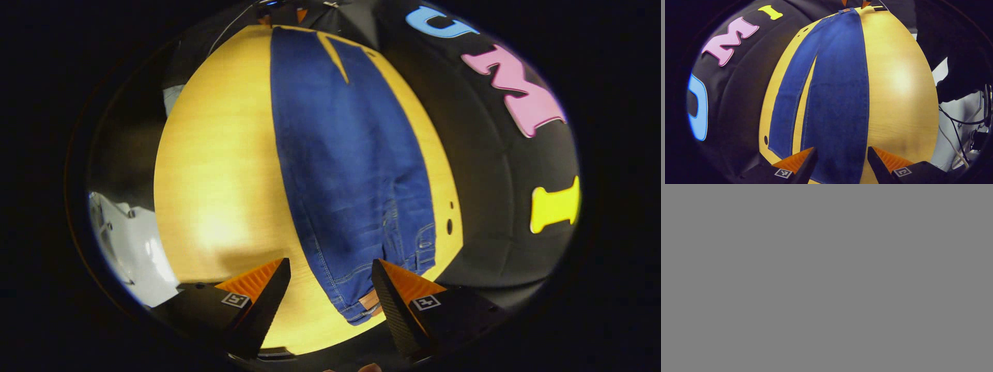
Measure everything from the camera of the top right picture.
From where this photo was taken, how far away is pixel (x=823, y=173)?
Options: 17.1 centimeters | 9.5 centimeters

17.1 centimeters

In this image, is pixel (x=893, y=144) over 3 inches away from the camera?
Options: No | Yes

Yes

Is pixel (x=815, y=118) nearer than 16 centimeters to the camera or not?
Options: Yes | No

No

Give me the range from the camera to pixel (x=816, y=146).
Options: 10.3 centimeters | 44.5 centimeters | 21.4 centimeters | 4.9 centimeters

21.4 centimeters

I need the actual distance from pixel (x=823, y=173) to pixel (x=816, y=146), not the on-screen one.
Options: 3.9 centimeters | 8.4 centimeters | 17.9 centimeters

8.4 centimeters

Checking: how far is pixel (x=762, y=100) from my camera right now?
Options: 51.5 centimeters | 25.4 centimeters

51.5 centimeters

